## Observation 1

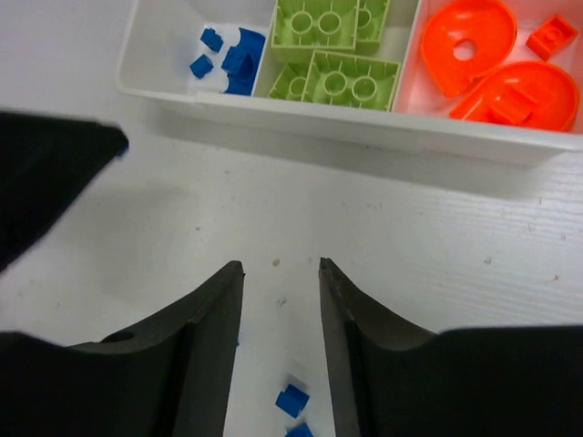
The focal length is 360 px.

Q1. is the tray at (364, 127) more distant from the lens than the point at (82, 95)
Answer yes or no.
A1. no

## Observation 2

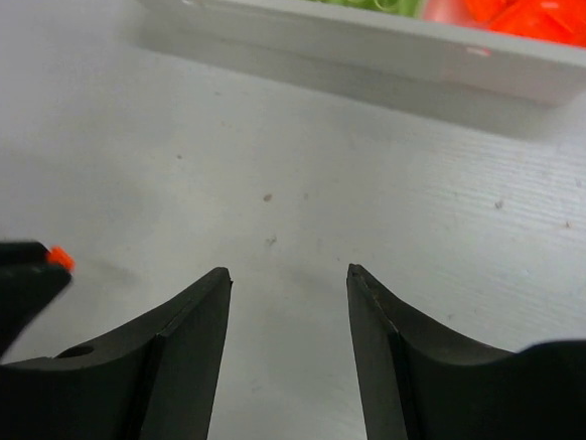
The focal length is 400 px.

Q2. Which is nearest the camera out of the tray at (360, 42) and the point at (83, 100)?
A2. The tray at (360, 42), it seems.

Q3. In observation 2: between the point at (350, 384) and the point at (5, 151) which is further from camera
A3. The point at (5, 151), by depth.

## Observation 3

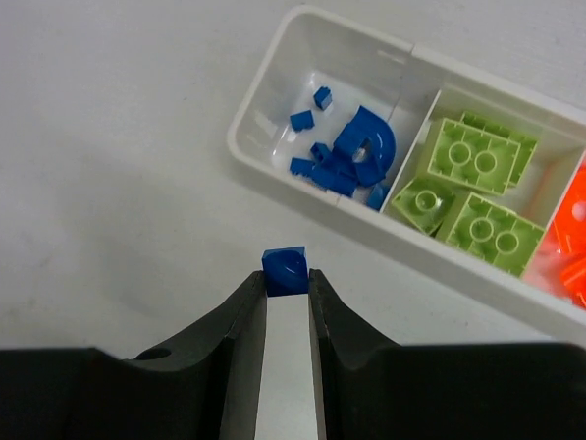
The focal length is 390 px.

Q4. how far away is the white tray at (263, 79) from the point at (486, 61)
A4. I'd say 15.6 centimeters.

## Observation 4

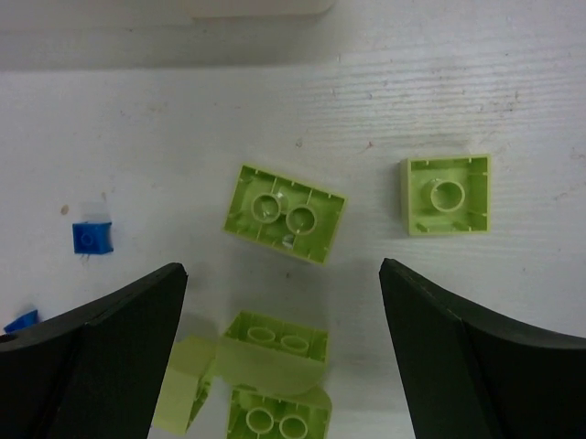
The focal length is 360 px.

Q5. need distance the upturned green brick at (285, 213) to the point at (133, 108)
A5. 9.4 centimeters or so.

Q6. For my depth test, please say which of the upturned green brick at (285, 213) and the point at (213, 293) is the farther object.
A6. The point at (213, 293) sits farther back.

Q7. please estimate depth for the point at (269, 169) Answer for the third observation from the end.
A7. Roughly 24.6 centimeters.

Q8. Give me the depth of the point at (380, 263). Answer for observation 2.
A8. About 22.0 centimeters.

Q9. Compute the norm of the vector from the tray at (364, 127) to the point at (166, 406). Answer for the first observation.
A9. Straight line: 15.3 centimeters.

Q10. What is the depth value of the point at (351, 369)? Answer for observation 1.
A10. That's 6.6 centimeters.

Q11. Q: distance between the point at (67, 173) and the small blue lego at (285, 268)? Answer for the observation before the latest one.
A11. I get 25.2 centimeters.

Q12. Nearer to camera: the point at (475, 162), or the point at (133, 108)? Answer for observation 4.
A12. Going with the point at (475, 162).

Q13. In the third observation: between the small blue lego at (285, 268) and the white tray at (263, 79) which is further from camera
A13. The white tray is the more distant one.

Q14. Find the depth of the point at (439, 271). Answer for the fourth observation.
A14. The point at (439, 271) sits about 16.9 centimeters away.

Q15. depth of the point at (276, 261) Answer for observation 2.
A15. Roughly 23.9 centimeters from the viewpoint.

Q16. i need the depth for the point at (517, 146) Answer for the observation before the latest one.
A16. Depth: 21.3 centimeters.

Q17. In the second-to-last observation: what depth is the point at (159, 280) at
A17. About 29.3 centimeters from the camera.

